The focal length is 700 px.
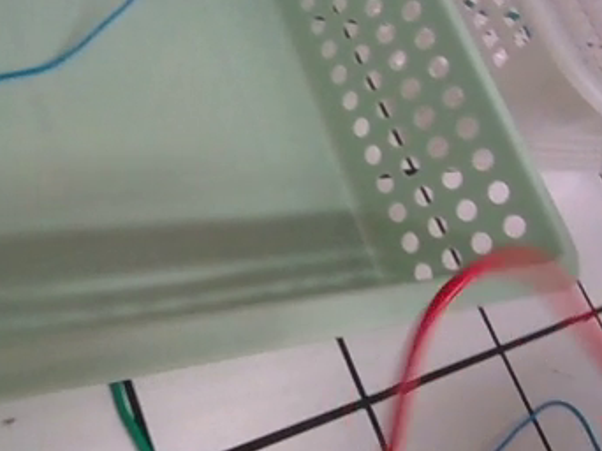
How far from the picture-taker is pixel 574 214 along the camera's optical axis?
465 mm

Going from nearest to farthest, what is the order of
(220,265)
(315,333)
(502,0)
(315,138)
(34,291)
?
1. (315,333)
2. (34,291)
3. (220,265)
4. (502,0)
5. (315,138)

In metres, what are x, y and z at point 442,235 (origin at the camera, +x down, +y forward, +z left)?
(0.004, 0.299, -0.058)

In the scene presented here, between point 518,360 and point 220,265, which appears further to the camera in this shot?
point 518,360

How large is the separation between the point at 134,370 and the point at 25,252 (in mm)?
99

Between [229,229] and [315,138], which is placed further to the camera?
[315,138]

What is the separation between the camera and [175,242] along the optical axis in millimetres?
261

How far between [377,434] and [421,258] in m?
0.08

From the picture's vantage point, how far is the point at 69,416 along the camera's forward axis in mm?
207

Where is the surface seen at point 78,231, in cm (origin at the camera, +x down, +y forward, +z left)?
(0.2, 23.7, 7.8)

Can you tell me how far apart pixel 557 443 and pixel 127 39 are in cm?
27.5

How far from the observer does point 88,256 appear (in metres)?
0.23

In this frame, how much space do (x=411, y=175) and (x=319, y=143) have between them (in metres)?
0.05

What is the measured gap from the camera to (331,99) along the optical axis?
1.121 ft

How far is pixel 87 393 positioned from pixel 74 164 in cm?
8.5

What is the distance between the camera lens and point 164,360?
14.6 centimetres

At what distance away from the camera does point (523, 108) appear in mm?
318

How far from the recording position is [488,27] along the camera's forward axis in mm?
314

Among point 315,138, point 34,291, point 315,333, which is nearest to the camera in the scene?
point 315,333

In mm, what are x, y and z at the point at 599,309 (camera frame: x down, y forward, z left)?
(49, 430, -172)

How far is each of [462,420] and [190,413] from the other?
0.14m

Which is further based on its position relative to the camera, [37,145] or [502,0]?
[502,0]

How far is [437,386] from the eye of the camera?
1.034 feet
